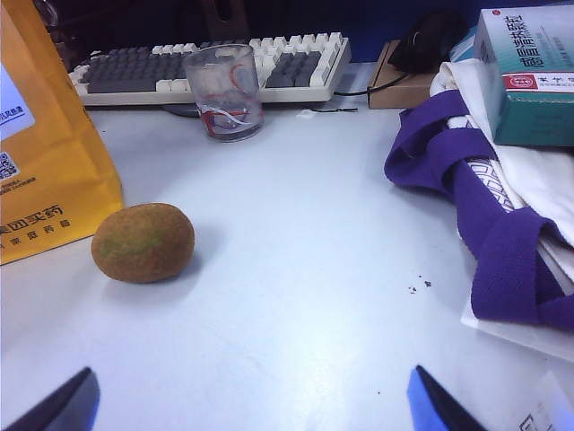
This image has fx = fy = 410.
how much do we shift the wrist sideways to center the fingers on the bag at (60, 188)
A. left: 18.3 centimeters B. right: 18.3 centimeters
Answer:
A
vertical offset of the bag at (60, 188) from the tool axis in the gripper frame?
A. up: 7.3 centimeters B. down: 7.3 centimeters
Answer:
B
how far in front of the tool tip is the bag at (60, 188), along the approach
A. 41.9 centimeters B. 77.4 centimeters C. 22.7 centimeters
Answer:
C
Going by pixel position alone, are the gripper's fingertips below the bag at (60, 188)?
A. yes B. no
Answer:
A
